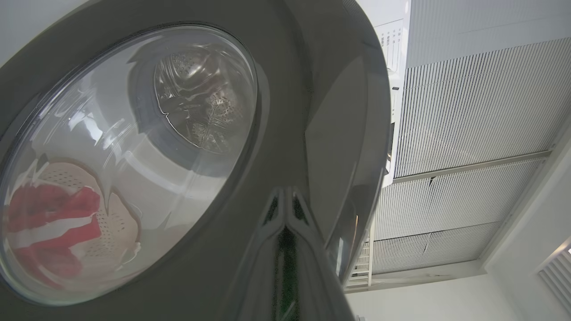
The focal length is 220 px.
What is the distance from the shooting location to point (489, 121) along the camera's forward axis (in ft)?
4.86

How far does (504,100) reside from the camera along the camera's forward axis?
4.542 ft

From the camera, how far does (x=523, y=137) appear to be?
1.55 metres

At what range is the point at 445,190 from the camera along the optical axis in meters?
1.91

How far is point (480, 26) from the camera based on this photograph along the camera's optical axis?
113.1 cm

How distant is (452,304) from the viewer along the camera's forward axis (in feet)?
7.30

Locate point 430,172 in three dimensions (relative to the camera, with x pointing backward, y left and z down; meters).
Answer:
(-1.780, -1.208, 0.021)

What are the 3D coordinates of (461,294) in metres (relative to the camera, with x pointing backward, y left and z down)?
(-2.273, -1.934, 1.374)

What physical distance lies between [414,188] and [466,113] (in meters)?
0.72

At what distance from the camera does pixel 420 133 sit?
61.64 inches

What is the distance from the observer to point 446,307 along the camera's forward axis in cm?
221.4

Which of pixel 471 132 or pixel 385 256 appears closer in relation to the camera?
pixel 471 132

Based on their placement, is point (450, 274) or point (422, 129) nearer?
point (422, 129)

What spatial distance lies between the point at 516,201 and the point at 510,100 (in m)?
1.19

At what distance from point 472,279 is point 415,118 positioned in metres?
2.21

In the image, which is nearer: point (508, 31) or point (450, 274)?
point (508, 31)

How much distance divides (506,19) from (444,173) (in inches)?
44.12

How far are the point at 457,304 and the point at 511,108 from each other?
2.05 meters

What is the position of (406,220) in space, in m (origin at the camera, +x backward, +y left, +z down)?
(-2.157, -1.216, 0.517)

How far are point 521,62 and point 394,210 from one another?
4.614 feet

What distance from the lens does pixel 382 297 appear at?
249.7cm
